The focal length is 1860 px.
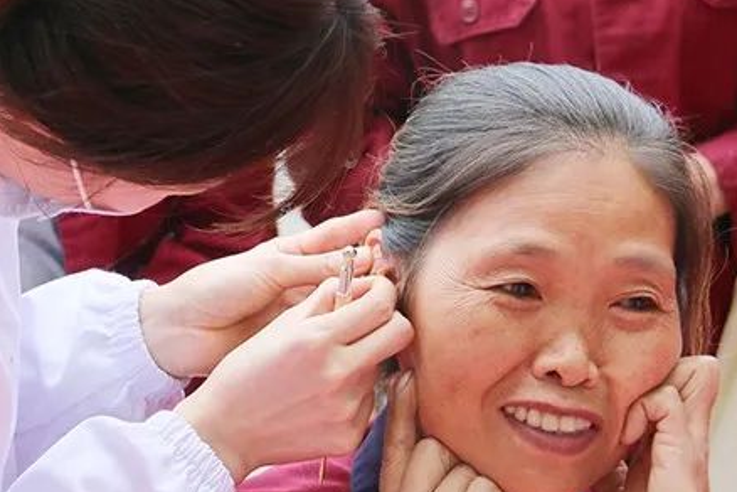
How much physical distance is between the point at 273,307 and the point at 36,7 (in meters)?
0.55

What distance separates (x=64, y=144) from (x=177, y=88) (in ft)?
0.31

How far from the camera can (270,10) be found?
1259mm

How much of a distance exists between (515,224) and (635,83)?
60 cm

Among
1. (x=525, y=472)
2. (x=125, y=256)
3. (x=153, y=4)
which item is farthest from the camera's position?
(x=125, y=256)

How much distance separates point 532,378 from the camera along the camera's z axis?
1567 millimetres

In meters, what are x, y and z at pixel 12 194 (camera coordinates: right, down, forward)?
(-0.29, -0.04, 1.51)

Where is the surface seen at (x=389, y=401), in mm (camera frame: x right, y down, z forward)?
(18, 134, 1613)

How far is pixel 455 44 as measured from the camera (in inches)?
85.7

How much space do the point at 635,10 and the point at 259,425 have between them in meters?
0.90

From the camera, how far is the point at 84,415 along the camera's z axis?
173cm

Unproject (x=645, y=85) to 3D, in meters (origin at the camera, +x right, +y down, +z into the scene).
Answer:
(0.32, -0.18, 2.15)

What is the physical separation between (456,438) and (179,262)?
76 centimetres

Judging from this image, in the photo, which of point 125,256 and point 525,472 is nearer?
point 525,472

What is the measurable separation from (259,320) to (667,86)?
0.66 m

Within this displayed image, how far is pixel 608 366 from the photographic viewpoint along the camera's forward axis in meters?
1.58

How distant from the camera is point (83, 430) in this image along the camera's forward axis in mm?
1401

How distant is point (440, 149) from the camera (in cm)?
167

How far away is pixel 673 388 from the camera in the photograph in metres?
1.61

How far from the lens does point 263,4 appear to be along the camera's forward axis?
49.3 inches

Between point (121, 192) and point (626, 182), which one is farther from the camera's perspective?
point (626, 182)

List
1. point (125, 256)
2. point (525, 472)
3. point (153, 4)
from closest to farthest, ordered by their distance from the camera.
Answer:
point (153, 4)
point (525, 472)
point (125, 256)

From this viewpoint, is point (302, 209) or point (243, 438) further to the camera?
point (302, 209)
